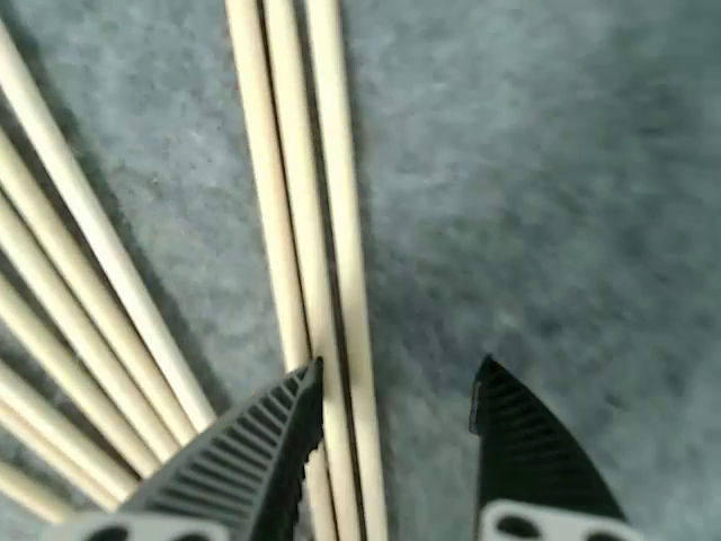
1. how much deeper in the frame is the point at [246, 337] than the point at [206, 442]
1.3 inches
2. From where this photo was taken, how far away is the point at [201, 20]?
4.0 inches
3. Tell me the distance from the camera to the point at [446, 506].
5.8 inches
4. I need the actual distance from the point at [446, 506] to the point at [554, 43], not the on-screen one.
4.8 inches
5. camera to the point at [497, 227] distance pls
4.6 inches
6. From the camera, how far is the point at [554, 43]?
4.1 inches
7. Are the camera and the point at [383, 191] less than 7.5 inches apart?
Yes
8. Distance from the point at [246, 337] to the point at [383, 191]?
2.0 inches
